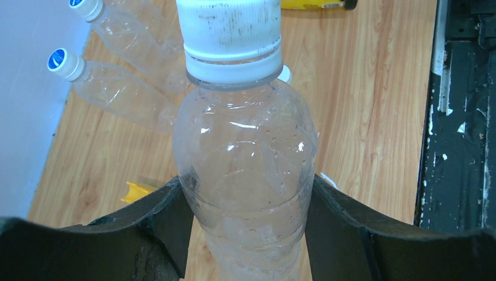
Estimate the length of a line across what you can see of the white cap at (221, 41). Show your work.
True span: about 2.7 cm
Opposite edges: (184, 41), (281, 41)
Span in pixels = 281 - 184 = 97 px
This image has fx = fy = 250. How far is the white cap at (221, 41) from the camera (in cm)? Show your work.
Depth = focal length * true span / span in pixels = 250 * 2.7 / 97 = 7.0 cm
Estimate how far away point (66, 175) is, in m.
0.523
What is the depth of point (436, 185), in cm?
32.2
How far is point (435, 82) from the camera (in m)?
0.349
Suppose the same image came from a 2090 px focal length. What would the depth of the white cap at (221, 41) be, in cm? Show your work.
Depth = focal length * true span / span in pixels = 2090 * 2.7 / 97 = 58.2 cm
